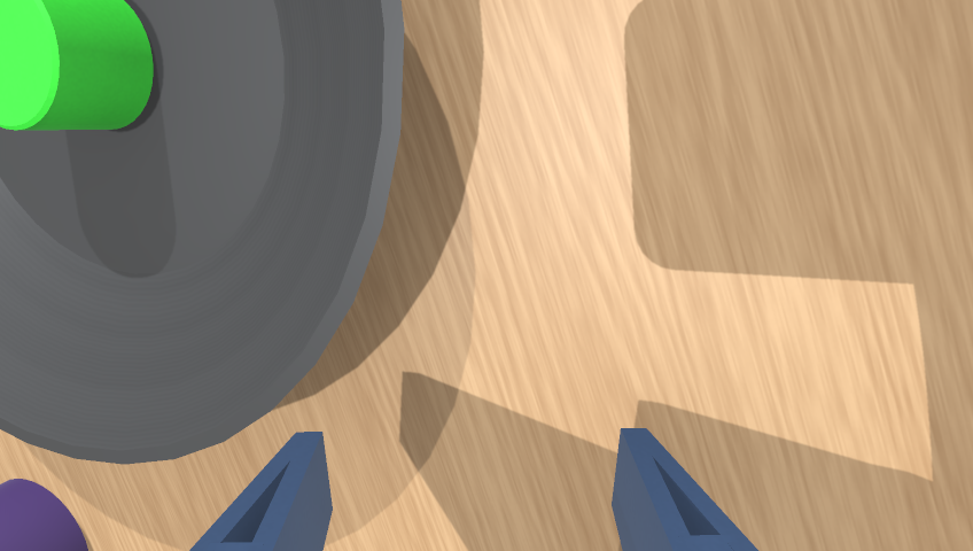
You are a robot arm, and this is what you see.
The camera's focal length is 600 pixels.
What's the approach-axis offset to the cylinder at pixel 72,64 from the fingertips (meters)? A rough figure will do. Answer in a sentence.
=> Depth-wise, along the approach, the cylinder at pixel 72,64 lies in front of the fingers by 0.03 meters.
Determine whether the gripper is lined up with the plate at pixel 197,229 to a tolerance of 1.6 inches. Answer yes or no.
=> No.
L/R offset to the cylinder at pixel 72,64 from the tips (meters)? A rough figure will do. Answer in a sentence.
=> The TCP must translate sideways to align with the cylinder at pixel 72,64, by 0.07 meters to the left.
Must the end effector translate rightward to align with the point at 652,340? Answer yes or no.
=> Yes.
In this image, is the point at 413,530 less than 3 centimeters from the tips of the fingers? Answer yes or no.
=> No.
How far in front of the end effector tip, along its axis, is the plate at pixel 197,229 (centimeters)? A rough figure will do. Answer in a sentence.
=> The fingertips would draw level with the plate at pixel 197,229 after a forward move of 4 centimeters.
